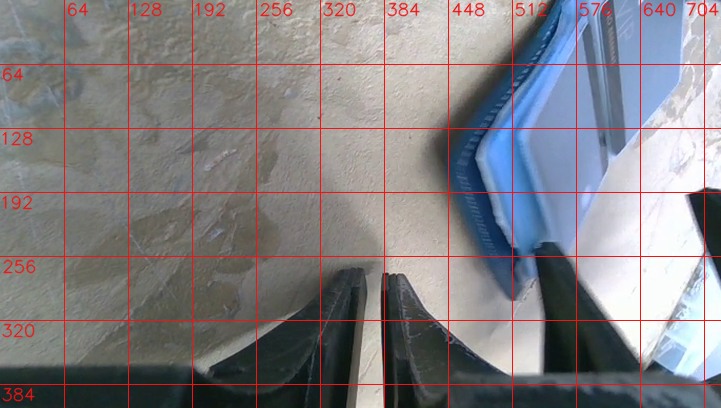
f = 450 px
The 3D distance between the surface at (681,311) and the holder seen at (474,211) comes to 54.7cm.
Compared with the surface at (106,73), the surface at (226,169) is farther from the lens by 2.2cm.
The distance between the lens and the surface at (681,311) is 53.8cm.
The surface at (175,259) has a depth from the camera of 11.2cm.
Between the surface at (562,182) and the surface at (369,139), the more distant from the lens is the surface at (562,182).
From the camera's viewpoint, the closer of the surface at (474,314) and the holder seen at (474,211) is the holder seen at (474,211).
